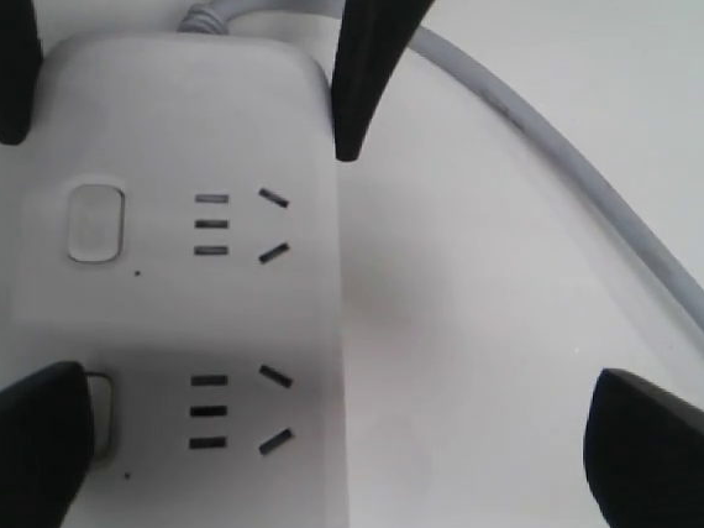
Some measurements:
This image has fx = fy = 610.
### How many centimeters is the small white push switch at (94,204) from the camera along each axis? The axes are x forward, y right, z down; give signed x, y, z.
(14.1, -5.4, -1.6)

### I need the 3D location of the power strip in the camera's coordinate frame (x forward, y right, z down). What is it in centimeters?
(14.0, -3.5, -0.3)

